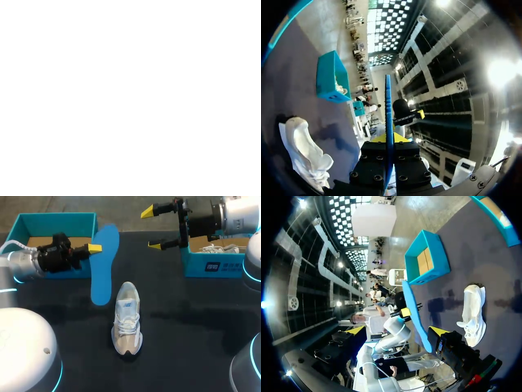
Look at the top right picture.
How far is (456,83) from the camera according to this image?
11.539 feet

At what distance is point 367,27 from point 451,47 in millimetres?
5901

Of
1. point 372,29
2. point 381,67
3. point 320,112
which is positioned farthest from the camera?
point 381,67

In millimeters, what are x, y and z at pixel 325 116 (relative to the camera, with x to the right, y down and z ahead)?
(-405, 102, 415)

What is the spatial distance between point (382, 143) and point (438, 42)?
5.894 m

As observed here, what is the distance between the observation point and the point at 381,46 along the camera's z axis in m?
6.630

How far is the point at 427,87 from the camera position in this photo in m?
5.557

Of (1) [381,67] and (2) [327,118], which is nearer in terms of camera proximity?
(2) [327,118]

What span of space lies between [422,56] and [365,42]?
4872 millimetres

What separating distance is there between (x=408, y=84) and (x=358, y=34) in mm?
6157

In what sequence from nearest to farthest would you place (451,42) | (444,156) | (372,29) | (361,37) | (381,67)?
(451,42) < (444,156) < (372,29) < (361,37) < (381,67)

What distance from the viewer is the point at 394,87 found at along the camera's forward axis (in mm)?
7982

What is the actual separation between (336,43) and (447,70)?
5798 mm

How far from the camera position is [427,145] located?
5779mm

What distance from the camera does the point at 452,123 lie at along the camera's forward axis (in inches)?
155.13

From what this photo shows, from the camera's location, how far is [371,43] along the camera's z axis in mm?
6083

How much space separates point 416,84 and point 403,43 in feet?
13.570

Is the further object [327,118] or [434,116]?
[434,116]

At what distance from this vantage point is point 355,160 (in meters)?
0.659

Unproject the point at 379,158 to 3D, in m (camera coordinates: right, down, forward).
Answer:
(-0.010, 0.056, 0.069)

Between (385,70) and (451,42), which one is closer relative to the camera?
(451,42)

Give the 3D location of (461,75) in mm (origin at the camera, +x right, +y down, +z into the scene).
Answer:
(3605, -1264, 3195)

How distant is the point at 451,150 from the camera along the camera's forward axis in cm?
370.5
